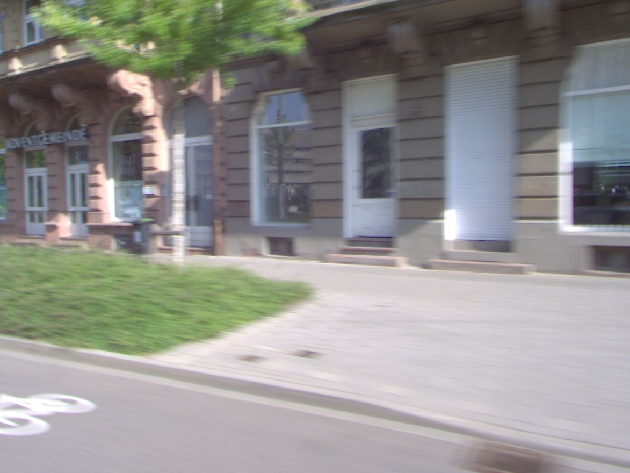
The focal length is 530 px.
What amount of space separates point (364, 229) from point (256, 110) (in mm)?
3830

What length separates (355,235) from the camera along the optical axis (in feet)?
39.2

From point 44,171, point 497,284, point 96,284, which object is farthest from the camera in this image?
point 44,171

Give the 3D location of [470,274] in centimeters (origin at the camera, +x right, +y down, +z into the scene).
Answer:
(285, 66, 1013)

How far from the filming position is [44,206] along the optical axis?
1700 centimetres

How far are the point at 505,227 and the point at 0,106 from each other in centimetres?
1595

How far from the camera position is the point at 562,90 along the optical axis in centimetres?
955

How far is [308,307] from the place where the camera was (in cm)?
758

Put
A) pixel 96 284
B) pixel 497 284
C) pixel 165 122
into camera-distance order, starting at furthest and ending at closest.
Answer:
pixel 165 122 > pixel 497 284 > pixel 96 284

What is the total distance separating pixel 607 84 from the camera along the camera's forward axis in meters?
9.62

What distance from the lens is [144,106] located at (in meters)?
13.7

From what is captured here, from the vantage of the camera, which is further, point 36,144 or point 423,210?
point 36,144

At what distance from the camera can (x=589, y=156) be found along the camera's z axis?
32.2 feet

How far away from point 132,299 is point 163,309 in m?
0.40

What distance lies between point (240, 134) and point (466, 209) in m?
5.52

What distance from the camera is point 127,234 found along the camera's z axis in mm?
15109

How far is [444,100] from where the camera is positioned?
10.5 metres

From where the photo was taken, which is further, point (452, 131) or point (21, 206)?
point (21, 206)

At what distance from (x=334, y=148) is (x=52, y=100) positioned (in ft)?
32.6

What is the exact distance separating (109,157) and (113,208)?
4.91ft

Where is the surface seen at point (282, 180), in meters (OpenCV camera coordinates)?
(-0.91, -1.50, 14.75)

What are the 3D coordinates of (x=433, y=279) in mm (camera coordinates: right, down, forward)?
(2094, 731, 9703)

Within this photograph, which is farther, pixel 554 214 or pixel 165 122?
pixel 165 122
